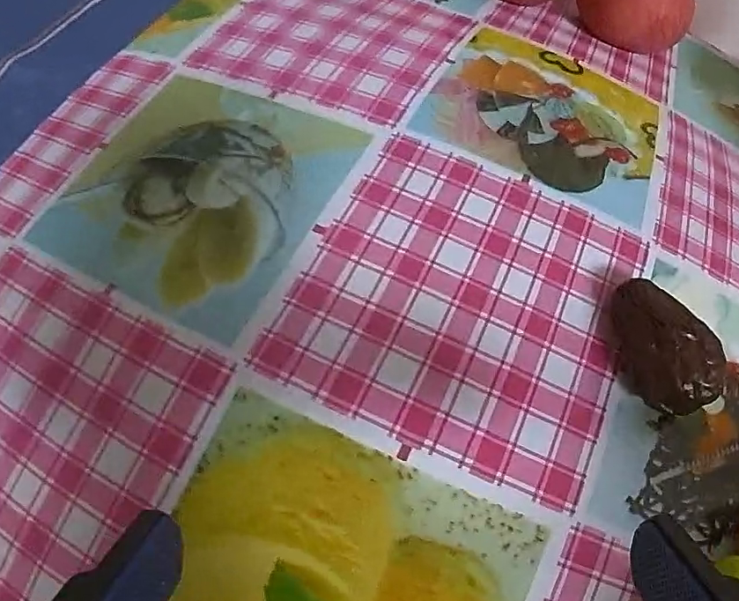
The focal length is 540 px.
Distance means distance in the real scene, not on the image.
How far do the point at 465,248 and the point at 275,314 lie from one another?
0.08m

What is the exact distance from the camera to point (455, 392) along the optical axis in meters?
0.18

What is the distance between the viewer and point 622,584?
0.486 feet

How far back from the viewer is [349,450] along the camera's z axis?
0.17 meters

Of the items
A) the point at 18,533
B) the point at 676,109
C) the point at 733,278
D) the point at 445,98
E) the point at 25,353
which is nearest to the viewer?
the point at 18,533

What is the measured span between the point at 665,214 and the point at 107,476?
0.25m

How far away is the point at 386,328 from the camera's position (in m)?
0.19

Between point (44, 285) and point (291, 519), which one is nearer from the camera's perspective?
point (291, 519)

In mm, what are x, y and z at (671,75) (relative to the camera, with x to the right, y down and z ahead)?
(195, -155, 296)

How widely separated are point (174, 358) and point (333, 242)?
0.07 m

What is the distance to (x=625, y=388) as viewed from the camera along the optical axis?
0.600 ft

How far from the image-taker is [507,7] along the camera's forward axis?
31.0cm

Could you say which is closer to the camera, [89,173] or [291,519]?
[291,519]

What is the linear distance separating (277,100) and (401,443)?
166mm

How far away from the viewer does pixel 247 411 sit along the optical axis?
0.17 meters

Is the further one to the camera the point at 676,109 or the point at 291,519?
the point at 676,109

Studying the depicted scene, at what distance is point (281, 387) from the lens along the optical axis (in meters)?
0.17

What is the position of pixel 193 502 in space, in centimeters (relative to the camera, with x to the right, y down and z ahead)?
(-5.6, 6.2, 15.4)

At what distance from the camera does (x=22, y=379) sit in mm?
168

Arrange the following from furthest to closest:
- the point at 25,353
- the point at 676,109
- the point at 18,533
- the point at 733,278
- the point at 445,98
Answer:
the point at 676,109 → the point at 445,98 → the point at 733,278 → the point at 25,353 → the point at 18,533

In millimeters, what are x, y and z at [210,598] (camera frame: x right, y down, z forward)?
(-50, 88, 140)
